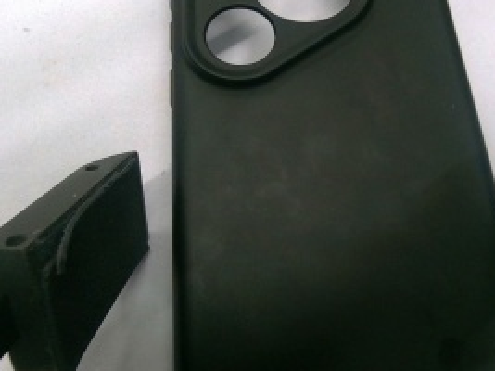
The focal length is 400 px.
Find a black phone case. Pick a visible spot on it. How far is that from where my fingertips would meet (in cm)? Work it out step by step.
Where the fingertips would meet: at (325, 186), depth ≈ 11.2 cm
Black phone case: at (347, 286), depth ≈ 8.5 cm
Forward = object depth - fingertip depth = 8.5 - 11.2 = -2.7 cm
Right of the fingertips ≈ 0.2 cm
Down from the fingertips ≈ 2.0 cm
Straight-line distance = sqrt(forward^2 + right^2 + down^2) = sqrt((-2.7)^2 + 0.2^2 + 2.0^2) = 3.4 cm
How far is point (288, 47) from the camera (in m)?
0.10
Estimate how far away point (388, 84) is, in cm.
10.1
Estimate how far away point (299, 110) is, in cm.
9.7
